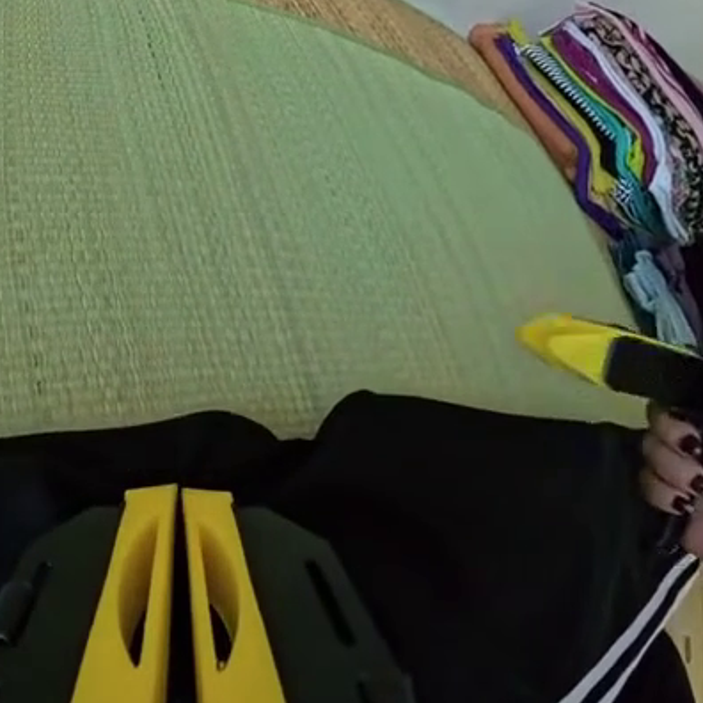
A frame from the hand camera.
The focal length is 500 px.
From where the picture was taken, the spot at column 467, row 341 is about 20.1 inches away.
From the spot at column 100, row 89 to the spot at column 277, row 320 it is 10.0 inches.
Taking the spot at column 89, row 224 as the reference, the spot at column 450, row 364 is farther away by 6.6 inches.
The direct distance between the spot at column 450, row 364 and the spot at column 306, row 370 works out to 6.6 inches.
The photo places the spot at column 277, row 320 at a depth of 14.5 inches.
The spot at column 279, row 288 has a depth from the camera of 15.1 inches.
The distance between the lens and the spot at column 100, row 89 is 14.8 inches.
